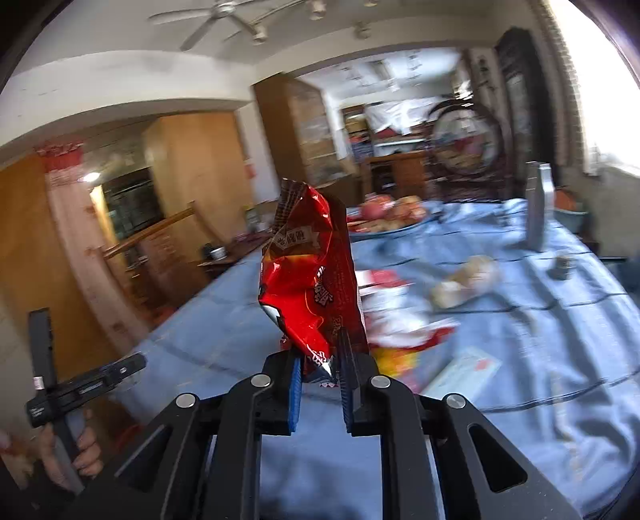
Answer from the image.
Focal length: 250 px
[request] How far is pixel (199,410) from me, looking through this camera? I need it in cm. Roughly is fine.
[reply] 6 cm
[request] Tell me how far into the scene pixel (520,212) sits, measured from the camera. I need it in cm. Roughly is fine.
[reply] 58 cm
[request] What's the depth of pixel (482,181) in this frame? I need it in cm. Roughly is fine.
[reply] 55 cm
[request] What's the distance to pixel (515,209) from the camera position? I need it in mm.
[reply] 606 mm
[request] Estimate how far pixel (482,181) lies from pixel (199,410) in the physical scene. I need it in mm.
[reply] 755 mm
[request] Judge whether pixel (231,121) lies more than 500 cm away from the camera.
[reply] no
